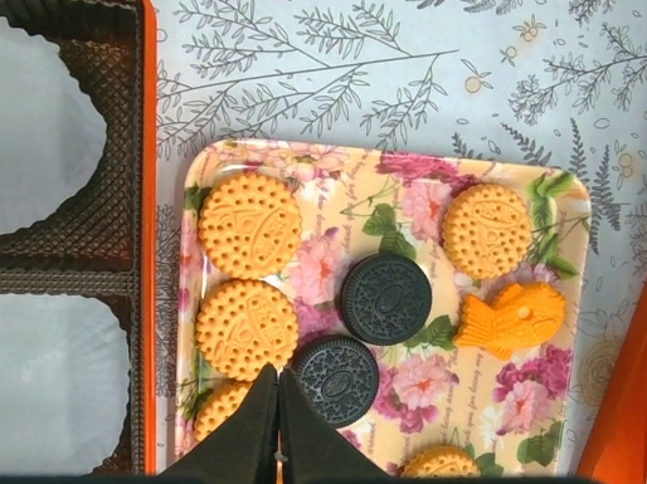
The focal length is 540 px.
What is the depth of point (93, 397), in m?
0.246
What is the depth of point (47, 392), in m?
0.243
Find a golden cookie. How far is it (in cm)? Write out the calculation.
Location: (251, 214)
Edges: (229, 179), (272, 273)
Apparent size = √((272 - 229)² + (273 - 179)²) = 103 px
Actual size ≈ 4.6 cm
Distance from the camera = focal length · actual size / apparent size = 540 · 4.6 / 103 = 24.1 cm
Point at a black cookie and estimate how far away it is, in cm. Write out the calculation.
Location: (387, 294)
Edges: (385, 253), (385, 345)
Apparent size = 345 - 253 = 92 px
Actual size ≈ 4.5 cm
Distance from the camera = focal length · actual size / apparent size = 540 · 4.5 / 92 = 26.4 cm
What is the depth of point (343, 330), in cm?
27.4
